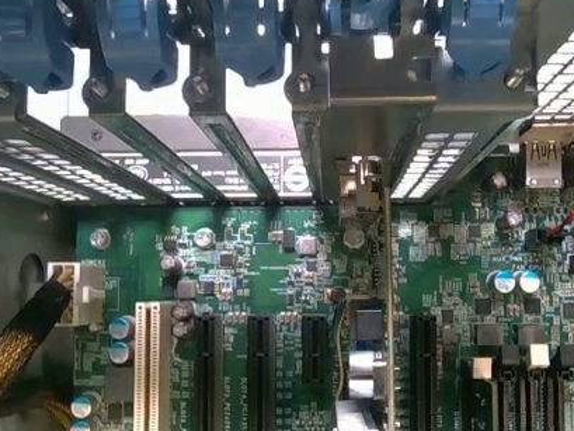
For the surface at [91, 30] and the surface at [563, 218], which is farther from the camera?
surface at [563, 218]

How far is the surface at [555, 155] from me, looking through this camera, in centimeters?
19.6

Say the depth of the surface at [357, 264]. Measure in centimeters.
21.3

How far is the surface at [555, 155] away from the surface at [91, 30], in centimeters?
16.0

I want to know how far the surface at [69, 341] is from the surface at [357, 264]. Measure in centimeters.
11.7

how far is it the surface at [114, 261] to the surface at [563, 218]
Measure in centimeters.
17.6

